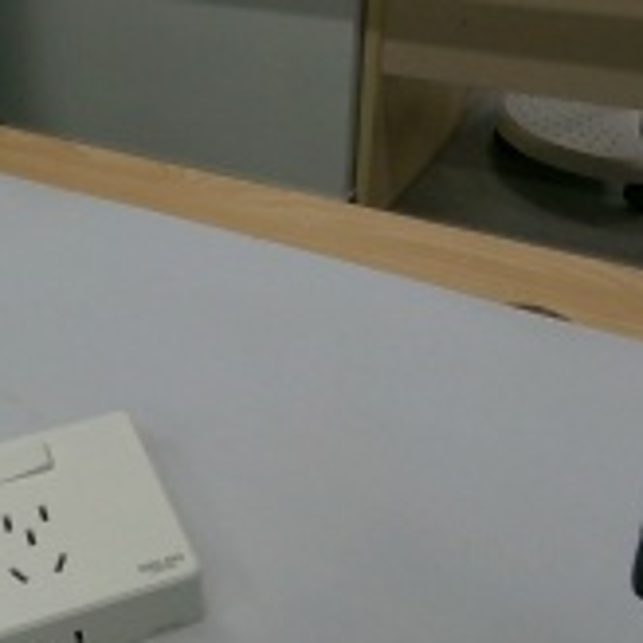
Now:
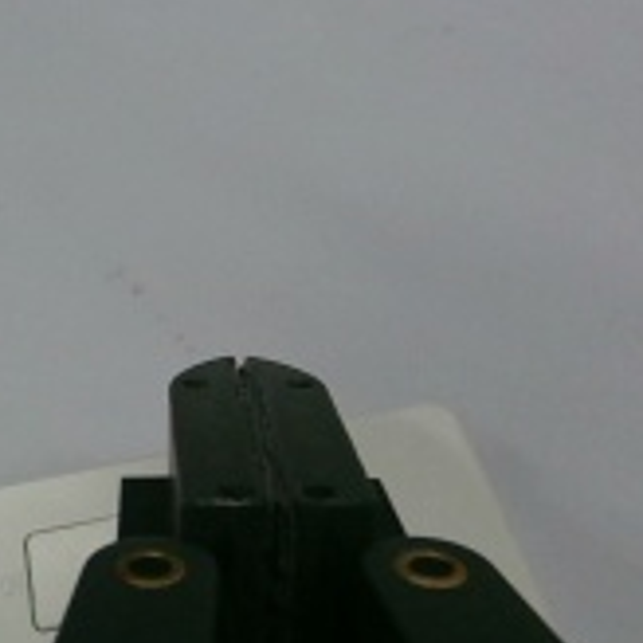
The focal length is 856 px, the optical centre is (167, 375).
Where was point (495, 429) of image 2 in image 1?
[165, 432]
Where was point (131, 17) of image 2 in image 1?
[9, 286]
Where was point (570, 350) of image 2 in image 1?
[200, 402]
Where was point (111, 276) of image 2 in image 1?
[3, 396]
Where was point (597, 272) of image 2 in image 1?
[217, 372]
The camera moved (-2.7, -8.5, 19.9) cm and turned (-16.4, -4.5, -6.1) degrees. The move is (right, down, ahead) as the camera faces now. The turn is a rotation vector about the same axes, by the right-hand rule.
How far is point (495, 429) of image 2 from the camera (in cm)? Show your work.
In image 1: (165, 432)
Lens distortion: small
With the camera's turn undone = (165, 432) rotated by (16.4, 4.5, 6.1) degrees = (241, 187)
Parallax in x = 241 - 495 = -254 px
Pixels from centre = 241 - 167 = 74 px
Depth = (focal length * move right - pixels from centre * move ahead) / parallax = (856 * (-2.7) - 74 * 19.9) / (-254) = (-2311.2 - 1472.6) / (-254) = -3783.8 / (-254) = 14.9 cm
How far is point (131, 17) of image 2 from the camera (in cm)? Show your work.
In image 1: (9, 286)
Lens distortion: small
With the camera's turn undone = (9, 286) rotated by (16.4, 4.5, 6.1) degrees = (93, 12)
Parallax in x = 93 - 131 = -38 px
Pixels from centre = 93 - 167 = -74 px
Depth = (focal length * move right - pixels from centre * move ahead) / parallax = (856 * (-2.7) - (-74) * 19.9) / (-38) = (-2311.2 - (-1472.6)) / (-38) = -838.6 / (-38) = 22.1 cm
